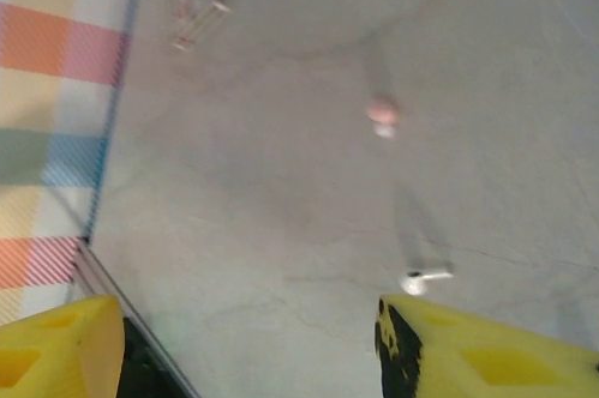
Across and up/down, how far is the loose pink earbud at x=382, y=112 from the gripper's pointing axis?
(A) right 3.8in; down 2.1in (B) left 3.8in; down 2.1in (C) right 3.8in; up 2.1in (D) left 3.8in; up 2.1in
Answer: A
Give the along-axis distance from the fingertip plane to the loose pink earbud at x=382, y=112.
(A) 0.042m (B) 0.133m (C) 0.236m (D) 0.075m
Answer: C
